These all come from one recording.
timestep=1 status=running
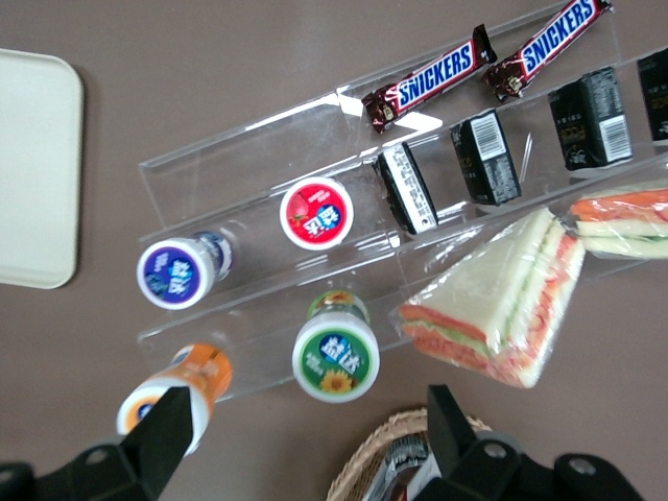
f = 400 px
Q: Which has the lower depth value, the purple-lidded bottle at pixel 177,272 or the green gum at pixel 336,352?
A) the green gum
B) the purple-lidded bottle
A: A
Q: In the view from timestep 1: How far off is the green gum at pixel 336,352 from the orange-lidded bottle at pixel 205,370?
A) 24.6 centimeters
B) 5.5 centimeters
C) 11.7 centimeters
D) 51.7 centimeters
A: C
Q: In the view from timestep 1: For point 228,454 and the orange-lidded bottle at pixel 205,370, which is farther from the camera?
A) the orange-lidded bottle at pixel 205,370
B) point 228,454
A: B
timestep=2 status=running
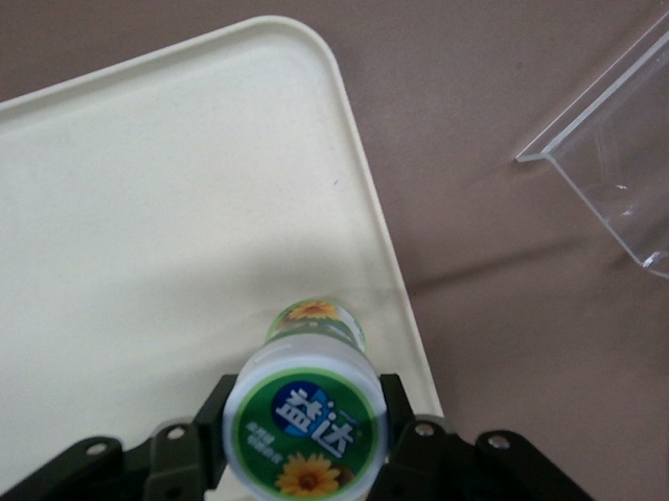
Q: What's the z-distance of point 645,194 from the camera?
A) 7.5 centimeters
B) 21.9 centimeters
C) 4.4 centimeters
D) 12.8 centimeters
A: B
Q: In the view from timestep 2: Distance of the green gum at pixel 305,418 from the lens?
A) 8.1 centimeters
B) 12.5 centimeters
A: B
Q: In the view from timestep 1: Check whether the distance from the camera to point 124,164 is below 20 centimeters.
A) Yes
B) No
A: B
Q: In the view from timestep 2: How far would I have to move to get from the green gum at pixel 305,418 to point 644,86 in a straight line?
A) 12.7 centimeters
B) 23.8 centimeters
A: B
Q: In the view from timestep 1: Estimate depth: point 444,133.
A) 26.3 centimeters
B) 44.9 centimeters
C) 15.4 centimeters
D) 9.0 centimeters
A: B
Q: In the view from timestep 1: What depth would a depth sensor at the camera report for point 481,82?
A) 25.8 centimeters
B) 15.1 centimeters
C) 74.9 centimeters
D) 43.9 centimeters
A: D
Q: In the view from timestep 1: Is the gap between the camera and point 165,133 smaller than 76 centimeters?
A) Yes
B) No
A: A
